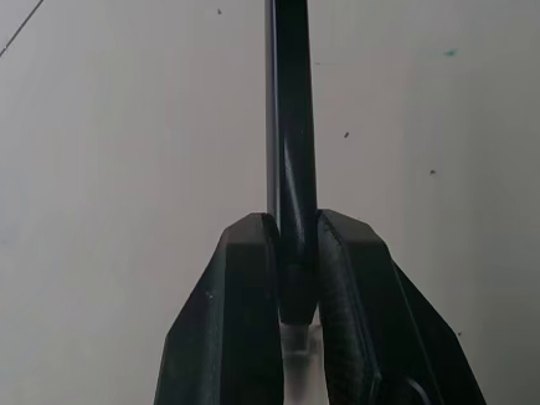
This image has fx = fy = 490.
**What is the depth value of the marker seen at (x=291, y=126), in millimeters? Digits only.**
98

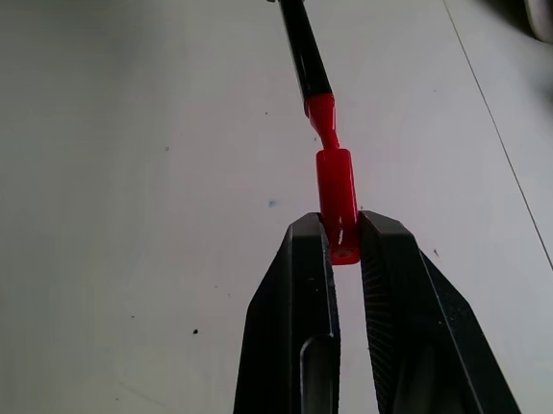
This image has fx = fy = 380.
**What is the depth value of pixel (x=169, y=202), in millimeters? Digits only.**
166

